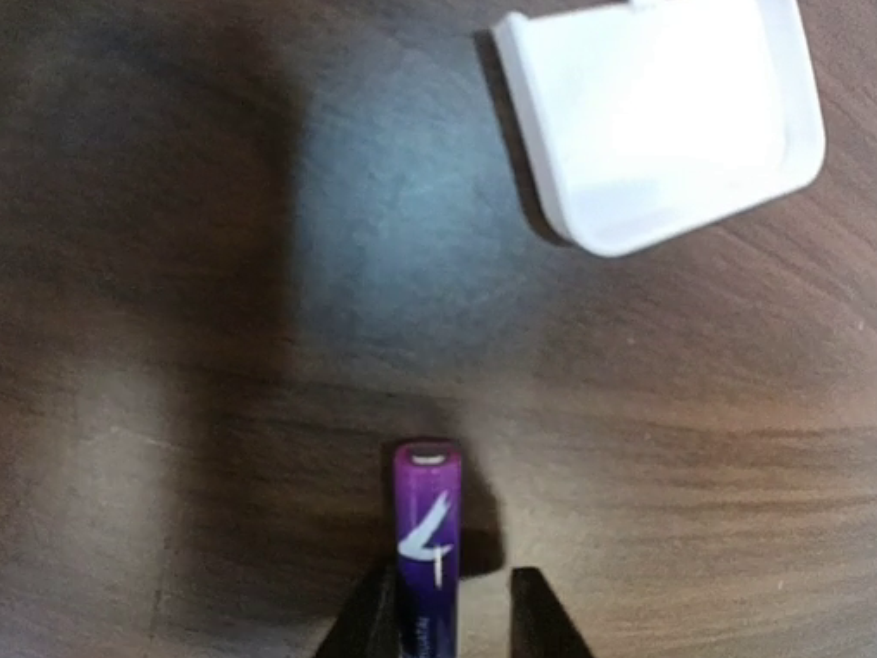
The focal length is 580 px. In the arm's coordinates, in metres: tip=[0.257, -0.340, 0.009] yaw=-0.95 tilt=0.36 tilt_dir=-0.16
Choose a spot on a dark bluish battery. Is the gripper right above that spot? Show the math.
Dark bluish battery: at (427, 463)
Where the gripper would land: (454, 592)
Offset right in the image ~ -0.005 m
Offset up in the image ~ 0.028 m
Image right, in the arm's axes = (cos(yaw), sin(yaw)) = (cos(-0.95), sin(-0.95)) = (0.582, -0.813)
Image up, in the arm's axes = (-sin(yaw), cos(yaw)) = (0.813, 0.582)
Move = offset right * image right + offset up * image up = -0.005 * (0.582, -0.813) + 0.028 * (0.813, 0.582) = (0.020, 0.020) m
Goal = tip + move = (0.257, -0.340) + (0.020, 0.020) = (0.277, -0.320) m
Distance to move = sqrt(0.020**2 + 0.020**2) = 0.028 m
Lined up (within 0.02 m)? 0.028 >= 0.02, so no
